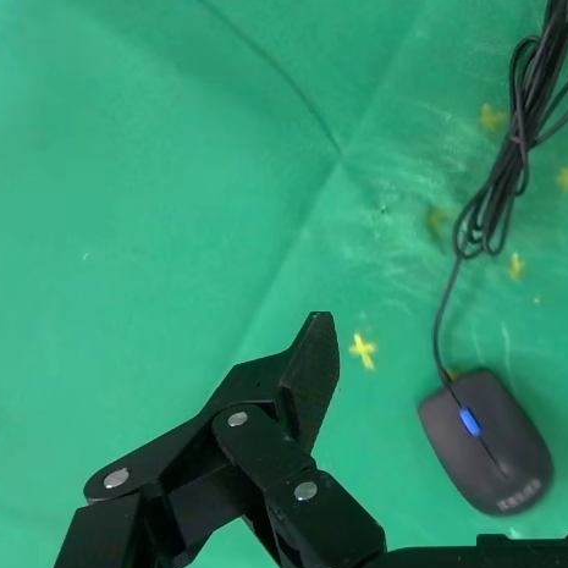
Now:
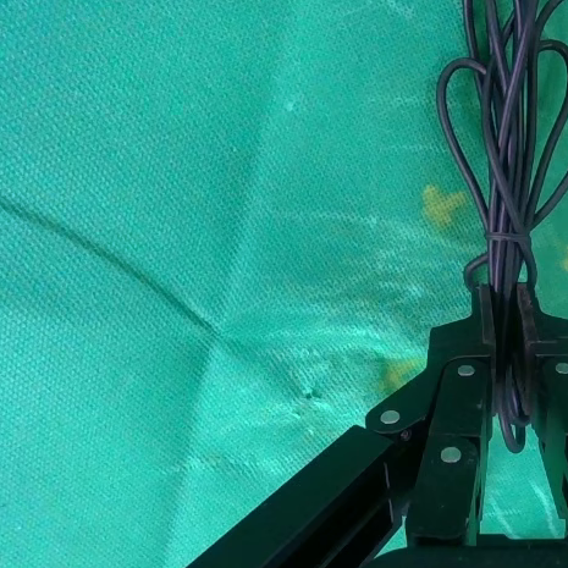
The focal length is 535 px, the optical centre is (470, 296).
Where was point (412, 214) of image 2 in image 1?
[472, 118]
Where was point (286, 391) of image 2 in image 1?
[370, 203]
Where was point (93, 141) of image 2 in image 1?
[312, 24]
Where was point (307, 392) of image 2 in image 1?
[382, 208]
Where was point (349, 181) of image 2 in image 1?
[441, 87]
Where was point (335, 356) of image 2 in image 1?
[403, 192]
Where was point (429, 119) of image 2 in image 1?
[497, 62]
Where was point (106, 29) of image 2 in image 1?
out of view
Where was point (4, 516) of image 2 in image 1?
[198, 227]
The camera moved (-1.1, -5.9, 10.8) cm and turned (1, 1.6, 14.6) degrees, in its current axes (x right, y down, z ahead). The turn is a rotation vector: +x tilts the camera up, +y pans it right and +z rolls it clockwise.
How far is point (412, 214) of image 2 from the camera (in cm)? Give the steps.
In image 1: (472, 118)
Lens distortion: small
Without the rotation = (472, 118) rotated by (-1, -1.6, -14.6) degrees = (414, 135)
Shift in y = 135 − 214 = -79 px
Pixels from centre = 135 − 296 = -161 px
Depth = (focal length × move down − pixels from centre × move ahead) ÷ shift = (535 × (-5.9) − (-161) × 10.8) ÷ (-79) = (-3156.5 − (-1738.8)) ÷ (-79) = -1417.7 ÷ (-79) = 17.9 cm
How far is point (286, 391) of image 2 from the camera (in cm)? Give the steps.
In image 1: (370, 203)
Lens distortion: small
Without the rotation = (370, 203) rotated by (-1, -1.6, -14.6) degrees = (336, 242)
Shift in y = 242 − 391 = -149 px
Pixels from centre = 242 − 296 = -54 px
Depth = (focal length × move down − pixels from centre × move ahead) ÷ shift = (535 × (-5.9) − (-54) × 10.8) ÷ (-149) = (-3156.5 − (-583.2)) ÷ (-149) = -2573.3 ÷ (-149) = 17.3 cm
